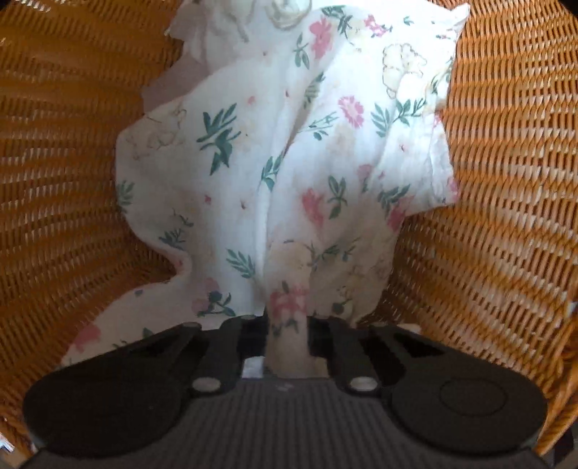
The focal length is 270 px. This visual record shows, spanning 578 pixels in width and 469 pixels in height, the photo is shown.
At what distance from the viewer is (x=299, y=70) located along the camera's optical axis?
5.71 inches

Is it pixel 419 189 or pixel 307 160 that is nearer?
pixel 307 160

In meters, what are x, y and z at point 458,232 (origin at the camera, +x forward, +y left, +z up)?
(0.153, -0.115, 0.007)

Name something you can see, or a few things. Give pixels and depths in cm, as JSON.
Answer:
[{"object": "wicker basket", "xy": [506, 188], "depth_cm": 11.5}]

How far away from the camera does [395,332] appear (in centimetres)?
8.2

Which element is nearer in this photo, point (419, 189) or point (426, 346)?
point (426, 346)

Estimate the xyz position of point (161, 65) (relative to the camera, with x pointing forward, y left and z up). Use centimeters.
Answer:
(15.1, 9.2, 13.1)

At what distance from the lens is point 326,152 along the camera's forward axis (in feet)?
0.486

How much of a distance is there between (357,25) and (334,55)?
0.036 metres

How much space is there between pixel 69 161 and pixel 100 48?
0.235 ft

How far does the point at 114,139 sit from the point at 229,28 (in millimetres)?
110

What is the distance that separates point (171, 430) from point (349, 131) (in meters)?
0.165

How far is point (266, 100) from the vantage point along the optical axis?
14.6cm

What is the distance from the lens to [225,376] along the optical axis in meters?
0.058

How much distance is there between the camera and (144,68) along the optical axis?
141 mm

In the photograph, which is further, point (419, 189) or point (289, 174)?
point (419, 189)

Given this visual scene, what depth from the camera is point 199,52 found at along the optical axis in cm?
14.5

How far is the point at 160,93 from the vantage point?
153 millimetres
